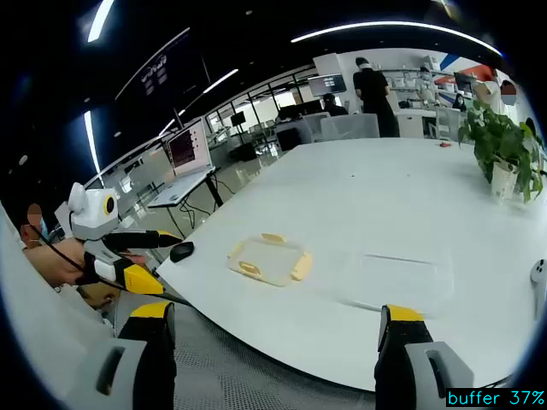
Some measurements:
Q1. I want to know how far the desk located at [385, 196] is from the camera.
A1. 43 cm

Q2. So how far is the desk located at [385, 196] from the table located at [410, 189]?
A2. 10 cm

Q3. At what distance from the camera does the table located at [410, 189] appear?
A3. 41 cm

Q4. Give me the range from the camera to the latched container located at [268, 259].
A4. 39 cm

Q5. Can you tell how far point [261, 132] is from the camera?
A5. 496 cm

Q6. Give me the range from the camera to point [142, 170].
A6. 448 cm

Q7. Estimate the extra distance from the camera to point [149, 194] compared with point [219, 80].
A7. 106 cm

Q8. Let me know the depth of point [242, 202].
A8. 69 cm

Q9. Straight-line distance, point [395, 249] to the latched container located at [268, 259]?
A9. 27 cm

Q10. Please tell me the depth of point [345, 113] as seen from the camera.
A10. 188 cm

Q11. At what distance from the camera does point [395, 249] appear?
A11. 29 cm

